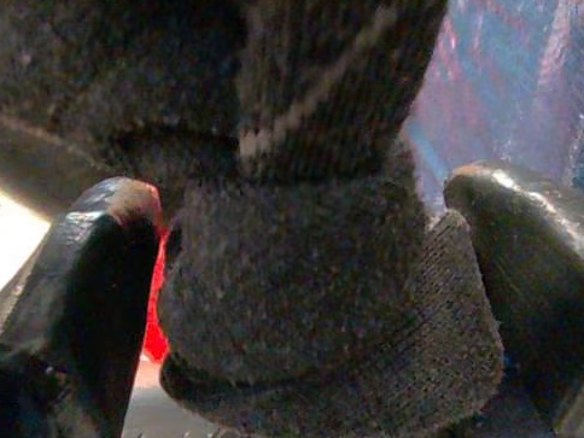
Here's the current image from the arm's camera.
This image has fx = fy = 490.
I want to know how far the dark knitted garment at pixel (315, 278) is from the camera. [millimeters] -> Along the camera's viewing axis, the dark knitted garment at pixel (315, 278) is 60 millimeters out.
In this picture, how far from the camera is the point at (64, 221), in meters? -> From where the picture was taken, the point at (64, 221) is about 0.07 meters away.
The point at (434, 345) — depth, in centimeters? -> The distance between the lens and the point at (434, 345) is 7 centimeters.
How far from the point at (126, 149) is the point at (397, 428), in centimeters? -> From the point at (397, 428) to the point at (126, 149) it is 5 centimeters.
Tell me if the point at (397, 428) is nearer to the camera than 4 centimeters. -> no
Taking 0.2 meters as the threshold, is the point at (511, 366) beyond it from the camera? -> no
